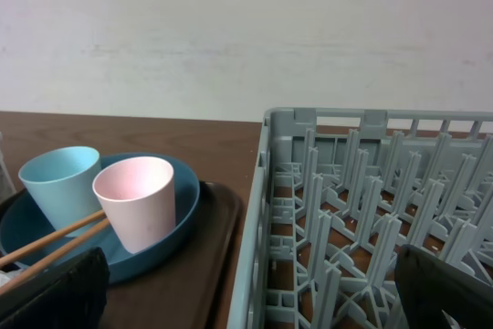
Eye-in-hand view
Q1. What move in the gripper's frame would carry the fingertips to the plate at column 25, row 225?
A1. 23.2 cm to the left / 11.6 cm down / 18.0 cm forward

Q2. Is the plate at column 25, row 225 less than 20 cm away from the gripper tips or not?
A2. No

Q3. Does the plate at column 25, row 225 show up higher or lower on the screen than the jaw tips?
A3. Higher

